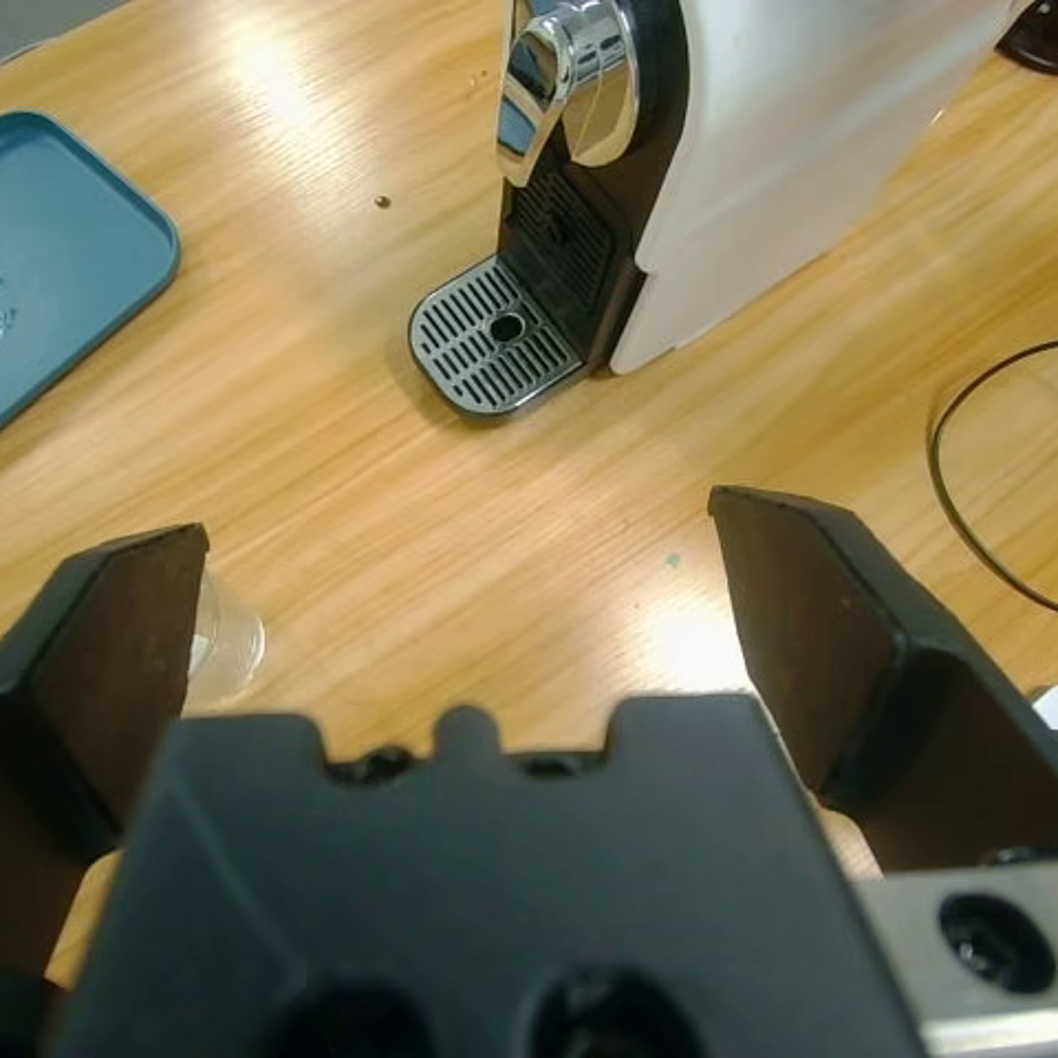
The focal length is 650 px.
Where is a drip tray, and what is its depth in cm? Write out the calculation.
Location: (494, 353)
Edge pixels: (439, 287), (532, 402)
Span in the image = √((532 - 439)² + (402 - 287)²) = 148 px
Physical span ≈ 8.4 cm
Depth = focal length · physical span / span in the image = 650 · 8.4 / 148 = 36.9 cm
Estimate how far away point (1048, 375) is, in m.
0.391
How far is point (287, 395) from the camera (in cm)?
37.4
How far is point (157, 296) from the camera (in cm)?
38.6
